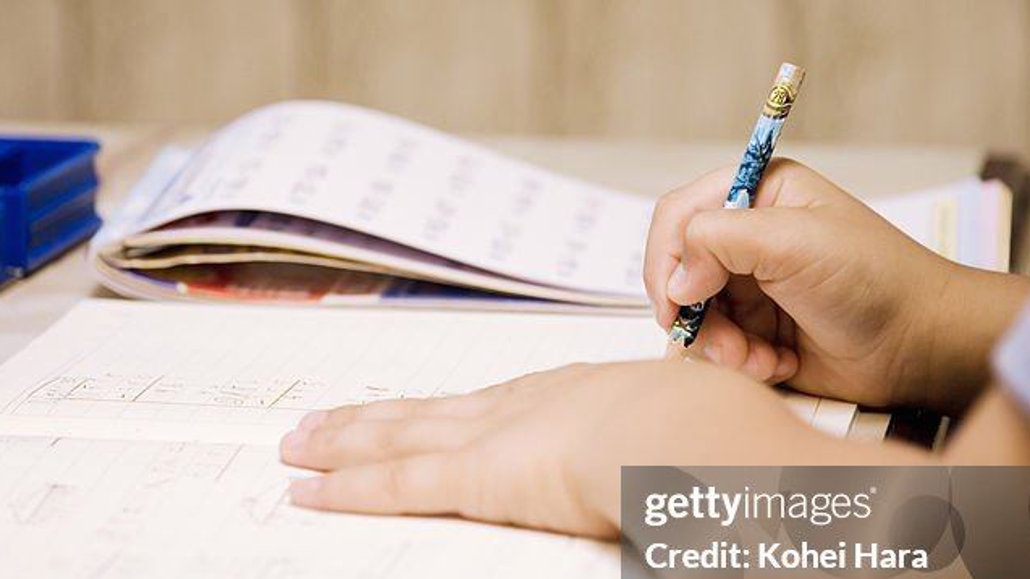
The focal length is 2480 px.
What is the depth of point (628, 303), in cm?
120.0
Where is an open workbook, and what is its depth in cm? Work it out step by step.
Position in the image: (414, 220)
Endpoints: (117, 214), (1004, 233)
Apparent span = sqrt((1004 - 117)^2 + (233 - 214)^2) = 887 px
Actual span: about 44.5 cm
Depth = focal length * actual span / apparent span = 2480 * 44.5 / 887 = 124.4 cm
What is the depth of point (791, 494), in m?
0.855
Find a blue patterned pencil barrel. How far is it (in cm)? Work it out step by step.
Position in the image: (746, 181)
Endpoints: (676, 350), (793, 65)
Apparent span = sqrt((793 - 676)^2 + (350 - 65)^2) = 308 px
Actual span: about 13.2 cm
Depth = focal length * actual span / apparent span = 2480 * 13.2 / 308 = 106.3 cm
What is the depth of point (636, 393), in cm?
89.3
